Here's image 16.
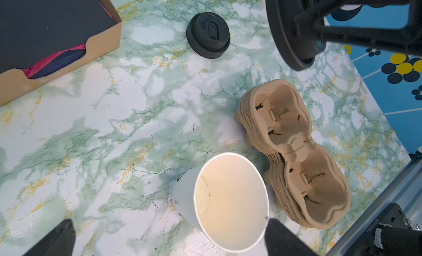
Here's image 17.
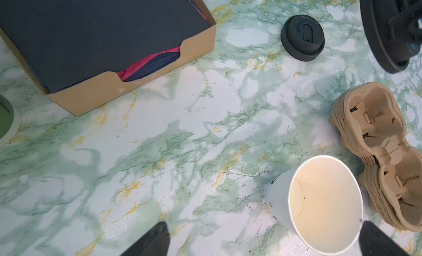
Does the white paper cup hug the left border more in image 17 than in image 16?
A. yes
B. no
B

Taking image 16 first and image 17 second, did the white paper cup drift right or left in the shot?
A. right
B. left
A

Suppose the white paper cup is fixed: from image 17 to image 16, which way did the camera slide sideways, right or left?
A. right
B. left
A

